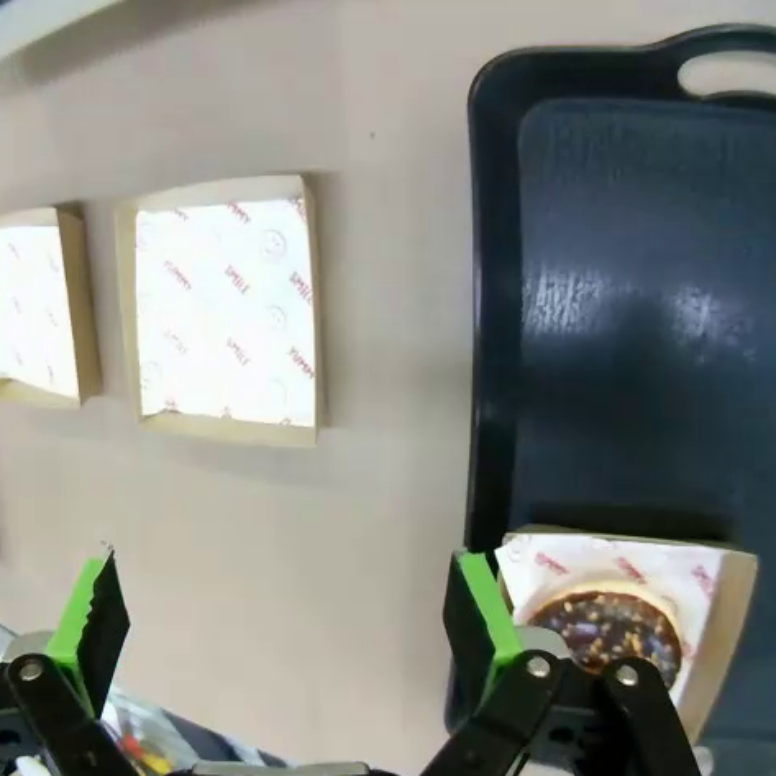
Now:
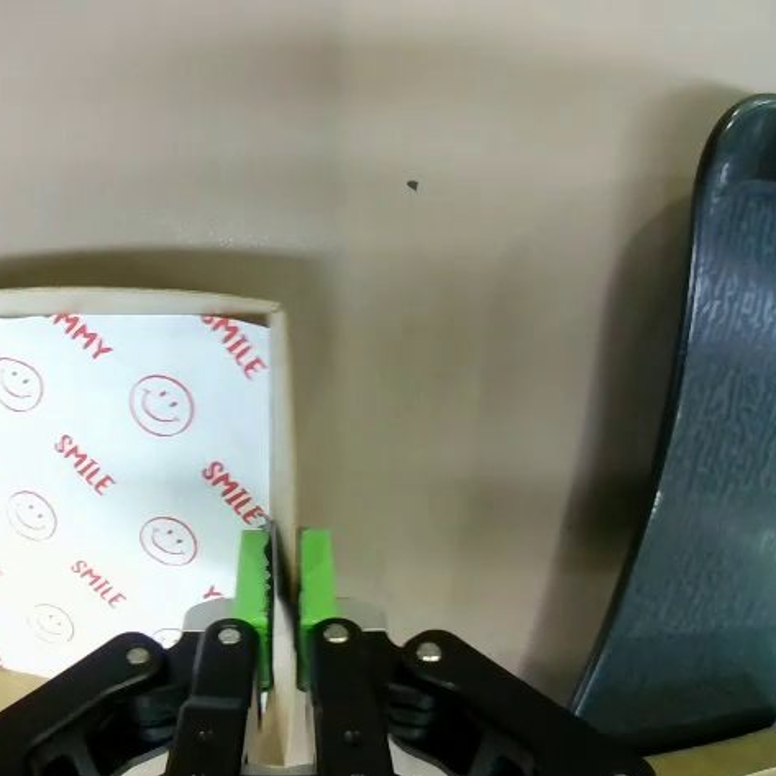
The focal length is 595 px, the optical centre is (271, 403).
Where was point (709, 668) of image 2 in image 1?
[619, 443]
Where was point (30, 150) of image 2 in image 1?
[218, 136]
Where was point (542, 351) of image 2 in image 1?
[441, 206]
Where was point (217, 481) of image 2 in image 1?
[295, 282]
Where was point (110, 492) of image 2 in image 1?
[248, 294]
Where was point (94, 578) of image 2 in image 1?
[236, 349]
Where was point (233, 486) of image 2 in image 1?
[302, 284]
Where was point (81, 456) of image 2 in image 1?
[236, 276]
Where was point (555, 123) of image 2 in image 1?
[434, 98]
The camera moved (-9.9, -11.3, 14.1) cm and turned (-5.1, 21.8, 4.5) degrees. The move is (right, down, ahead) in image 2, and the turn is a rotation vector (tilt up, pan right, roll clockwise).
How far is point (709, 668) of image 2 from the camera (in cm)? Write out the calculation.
Match in image 1: (619, 443)
Lens distortion: too large to triangulate
Estimated depth ≈ 16.1 cm
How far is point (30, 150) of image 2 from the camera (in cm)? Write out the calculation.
Match in image 1: (218, 136)
Lens distortion: too large to triangulate
Estimated depth ≈ 13.6 cm
